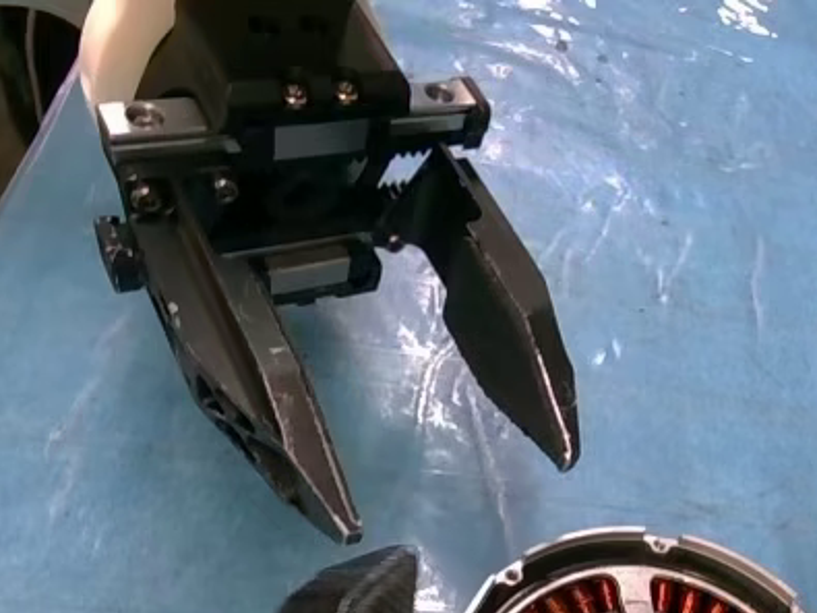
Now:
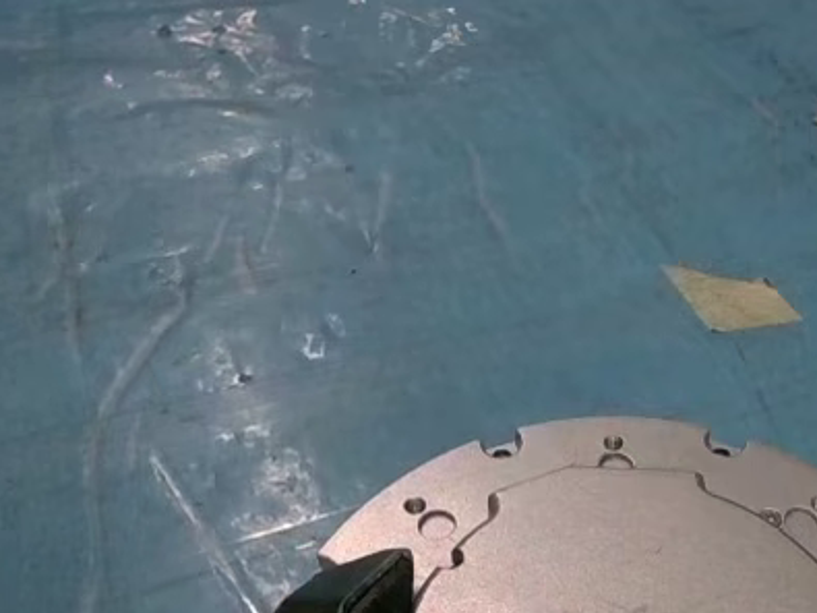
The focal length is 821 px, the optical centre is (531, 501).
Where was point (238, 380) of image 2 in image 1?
hidden
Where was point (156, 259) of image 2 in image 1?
hidden
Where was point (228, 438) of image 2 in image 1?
hidden
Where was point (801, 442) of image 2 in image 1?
out of view
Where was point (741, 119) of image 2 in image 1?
out of view
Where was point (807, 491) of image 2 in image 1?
out of view
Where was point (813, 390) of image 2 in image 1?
out of view
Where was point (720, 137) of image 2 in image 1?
out of view
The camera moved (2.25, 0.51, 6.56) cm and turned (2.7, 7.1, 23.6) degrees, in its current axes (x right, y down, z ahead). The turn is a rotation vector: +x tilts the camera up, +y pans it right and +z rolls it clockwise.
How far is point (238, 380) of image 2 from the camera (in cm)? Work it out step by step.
Match in image 1: hidden, so can't triangulate
Estimated depth ≈ 18.1 cm
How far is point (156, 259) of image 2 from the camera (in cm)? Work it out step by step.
Match in image 1: hidden, so can't triangulate
Estimated depth ≈ 20.5 cm
